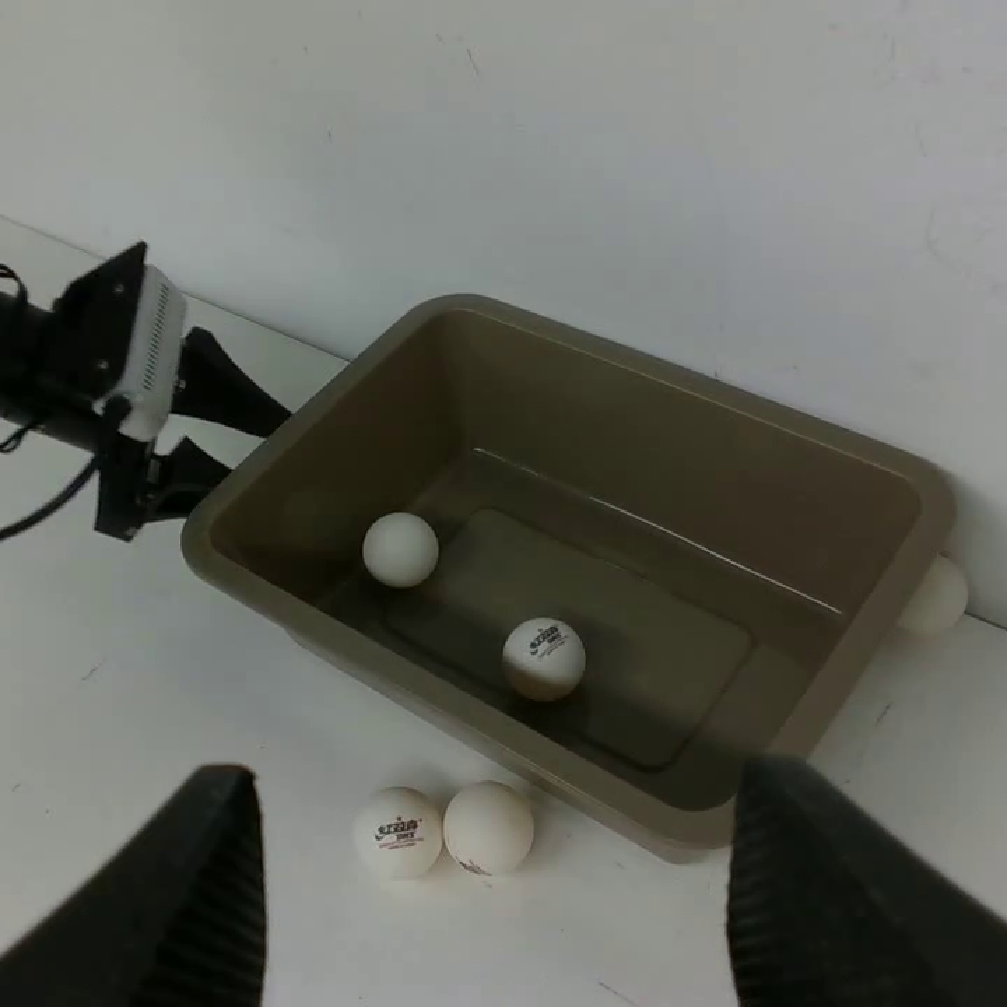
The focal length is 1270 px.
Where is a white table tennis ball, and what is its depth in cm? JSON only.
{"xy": [397, 540], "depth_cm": 66.4}
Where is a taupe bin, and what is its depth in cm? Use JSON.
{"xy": [658, 512], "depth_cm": 69.3}
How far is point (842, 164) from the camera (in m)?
0.512
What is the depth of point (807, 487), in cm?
61.1
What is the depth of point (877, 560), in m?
0.610
